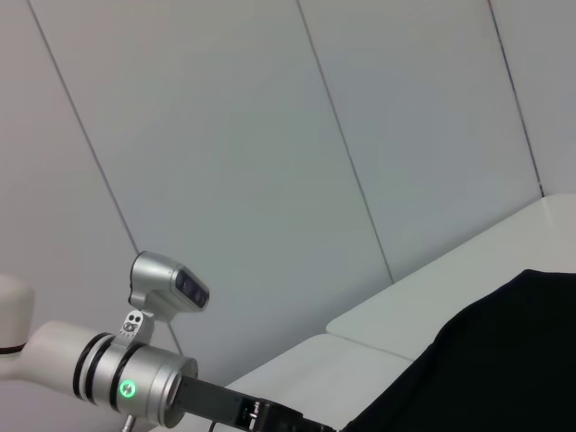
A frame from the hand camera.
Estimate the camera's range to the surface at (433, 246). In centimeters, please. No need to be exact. That's 104 centimeters.
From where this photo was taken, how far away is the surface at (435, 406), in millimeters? That's 579 millimeters.
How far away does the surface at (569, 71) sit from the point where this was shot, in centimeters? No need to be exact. Depth: 99 centimeters.
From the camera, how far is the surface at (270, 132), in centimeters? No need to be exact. It's about 90 centimeters away.
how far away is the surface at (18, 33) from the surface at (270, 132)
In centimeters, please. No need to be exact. ~38 centimeters
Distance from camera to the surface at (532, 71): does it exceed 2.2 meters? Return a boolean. false
